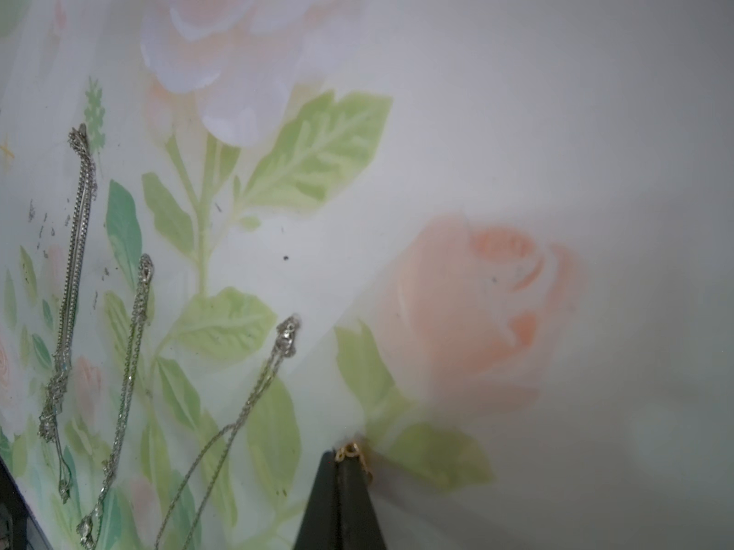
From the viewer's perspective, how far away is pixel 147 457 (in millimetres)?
149

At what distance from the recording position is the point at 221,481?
0.409 ft

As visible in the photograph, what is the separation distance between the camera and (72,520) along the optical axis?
19.8 cm

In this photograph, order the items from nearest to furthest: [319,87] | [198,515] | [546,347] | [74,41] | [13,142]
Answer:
[546,347] < [319,87] < [198,515] < [74,41] < [13,142]

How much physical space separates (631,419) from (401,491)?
59 millimetres

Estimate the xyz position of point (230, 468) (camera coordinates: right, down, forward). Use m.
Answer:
(-0.058, 0.076, 0.122)

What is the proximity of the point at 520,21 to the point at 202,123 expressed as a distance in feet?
0.36

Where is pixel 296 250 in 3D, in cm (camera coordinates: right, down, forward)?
(-2.4, -0.7, 10.2)

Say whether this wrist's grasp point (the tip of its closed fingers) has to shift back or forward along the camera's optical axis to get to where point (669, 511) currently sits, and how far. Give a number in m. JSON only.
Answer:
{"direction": "back", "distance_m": 0.026}

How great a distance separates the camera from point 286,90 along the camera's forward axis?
0.331ft

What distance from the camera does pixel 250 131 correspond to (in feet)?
0.36

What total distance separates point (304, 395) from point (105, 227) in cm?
14.6

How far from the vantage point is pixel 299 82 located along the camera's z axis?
0.10 metres

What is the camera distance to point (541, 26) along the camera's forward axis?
72 mm

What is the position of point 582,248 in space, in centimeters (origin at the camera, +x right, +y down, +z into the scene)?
(4.5, -0.5, 7.1)

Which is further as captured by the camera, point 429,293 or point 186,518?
point 186,518

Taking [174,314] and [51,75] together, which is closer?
[174,314]

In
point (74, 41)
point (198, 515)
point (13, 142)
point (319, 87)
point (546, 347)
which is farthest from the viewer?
point (13, 142)

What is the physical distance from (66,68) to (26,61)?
62 millimetres

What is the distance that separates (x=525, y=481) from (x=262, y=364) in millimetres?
86

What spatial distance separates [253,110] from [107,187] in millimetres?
108

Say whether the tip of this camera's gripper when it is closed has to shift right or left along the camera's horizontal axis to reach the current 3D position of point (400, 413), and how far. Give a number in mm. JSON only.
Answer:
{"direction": "right", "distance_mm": 18}

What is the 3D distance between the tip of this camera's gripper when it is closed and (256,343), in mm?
49

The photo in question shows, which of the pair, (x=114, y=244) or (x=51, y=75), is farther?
(x=51, y=75)

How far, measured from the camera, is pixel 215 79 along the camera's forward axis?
11.5 cm

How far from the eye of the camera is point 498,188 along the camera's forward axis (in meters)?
0.08

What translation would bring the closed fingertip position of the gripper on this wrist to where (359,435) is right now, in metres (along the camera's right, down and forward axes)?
(0.006, -0.007, 0.003)
